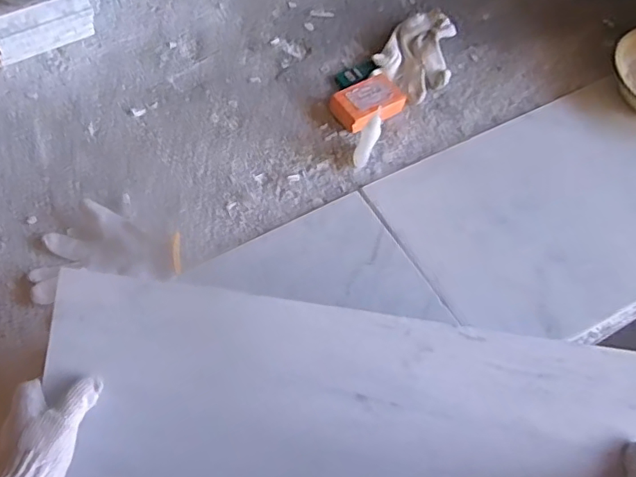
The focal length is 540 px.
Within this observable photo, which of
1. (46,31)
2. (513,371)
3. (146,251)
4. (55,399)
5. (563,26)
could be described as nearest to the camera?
(55,399)

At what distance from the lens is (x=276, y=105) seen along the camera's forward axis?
86.0 centimetres

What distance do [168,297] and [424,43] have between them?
608 mm

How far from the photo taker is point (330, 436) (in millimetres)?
524

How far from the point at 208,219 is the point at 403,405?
35.5cm

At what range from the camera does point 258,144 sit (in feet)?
2.664

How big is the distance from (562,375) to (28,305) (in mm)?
590

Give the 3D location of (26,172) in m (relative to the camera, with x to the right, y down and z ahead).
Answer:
(-0.410, -0.094, 0.713)

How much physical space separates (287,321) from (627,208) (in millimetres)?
585

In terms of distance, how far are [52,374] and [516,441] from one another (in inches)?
17.68

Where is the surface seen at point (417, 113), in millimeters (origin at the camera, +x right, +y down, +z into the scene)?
(137, -180, 889)

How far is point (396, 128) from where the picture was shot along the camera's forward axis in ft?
2.869

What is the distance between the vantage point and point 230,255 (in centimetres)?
67.4

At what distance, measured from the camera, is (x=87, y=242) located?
2.171 ft

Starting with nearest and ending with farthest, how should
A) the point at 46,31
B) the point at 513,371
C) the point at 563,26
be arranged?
the point at 513,371
the point at 46,31
the point at 563,26

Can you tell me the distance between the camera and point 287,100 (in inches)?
34.14

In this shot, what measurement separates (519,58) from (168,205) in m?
0.609

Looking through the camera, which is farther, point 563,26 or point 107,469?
point 563,26

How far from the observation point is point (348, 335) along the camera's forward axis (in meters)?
0.537

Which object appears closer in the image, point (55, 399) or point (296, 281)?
point (55, 399)

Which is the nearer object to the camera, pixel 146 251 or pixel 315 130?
pixel 146 251

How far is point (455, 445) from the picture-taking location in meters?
0.541

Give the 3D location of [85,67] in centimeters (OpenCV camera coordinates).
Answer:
(-36.5, -26.6, 82.6)
